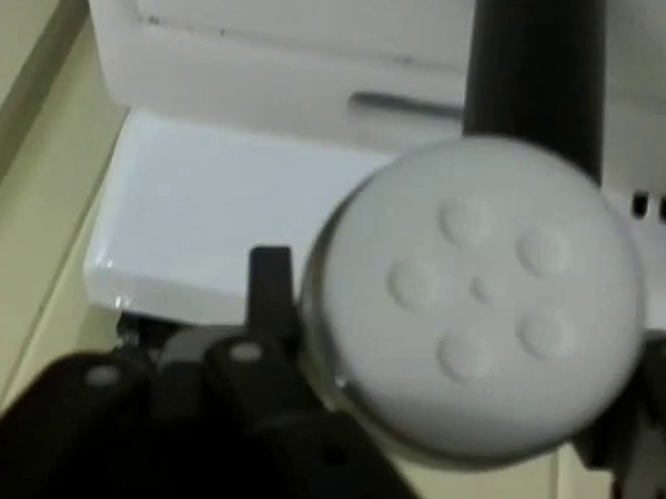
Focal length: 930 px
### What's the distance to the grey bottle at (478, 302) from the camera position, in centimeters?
12.8 centimeters or so.

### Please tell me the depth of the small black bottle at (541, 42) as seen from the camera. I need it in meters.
Maybe 0.268 meters.

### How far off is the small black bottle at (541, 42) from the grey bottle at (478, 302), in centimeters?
Close to 16.0 centimeters.

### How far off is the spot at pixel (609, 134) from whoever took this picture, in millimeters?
372 millimeters or so.

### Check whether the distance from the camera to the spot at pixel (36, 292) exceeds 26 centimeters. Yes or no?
yes

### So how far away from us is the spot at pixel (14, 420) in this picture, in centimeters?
Roughly 10.6 centimeters from the viewpoint.

